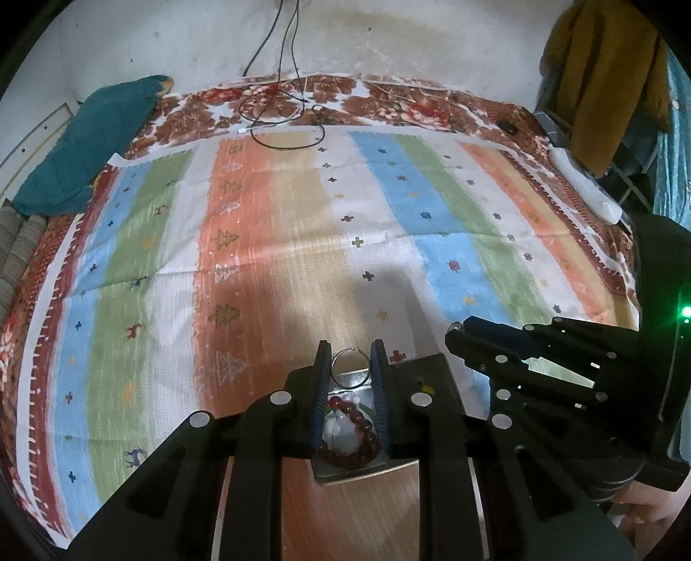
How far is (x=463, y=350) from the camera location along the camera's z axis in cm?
15.4

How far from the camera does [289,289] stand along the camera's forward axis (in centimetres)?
33.5

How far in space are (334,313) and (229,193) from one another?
29.7 centimetres

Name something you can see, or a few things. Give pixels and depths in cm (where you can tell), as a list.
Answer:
- dark red bead bracelet (348, 433)
- metal tray (345, 472): 21.7 cm
- thin silver ring (351, 367)

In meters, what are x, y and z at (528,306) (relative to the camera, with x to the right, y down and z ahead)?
(0.298, 0.036, 0.370)

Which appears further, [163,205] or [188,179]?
[188,179]

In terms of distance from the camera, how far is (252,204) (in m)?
0.415

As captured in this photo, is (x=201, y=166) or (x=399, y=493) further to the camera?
(x=201, y=166)

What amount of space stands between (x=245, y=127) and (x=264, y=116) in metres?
0.078

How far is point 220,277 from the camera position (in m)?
0.328

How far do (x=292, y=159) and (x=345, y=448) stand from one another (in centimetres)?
52.2

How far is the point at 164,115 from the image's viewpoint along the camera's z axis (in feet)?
1.899

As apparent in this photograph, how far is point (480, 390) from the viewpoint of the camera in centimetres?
27.9

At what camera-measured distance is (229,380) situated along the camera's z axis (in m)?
0.249

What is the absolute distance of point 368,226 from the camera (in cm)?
41.1

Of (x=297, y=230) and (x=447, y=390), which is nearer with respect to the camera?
(x=447, y=390)

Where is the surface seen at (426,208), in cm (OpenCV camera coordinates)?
(14.2, -14.2, 46.6)

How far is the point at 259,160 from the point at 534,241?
0.614m
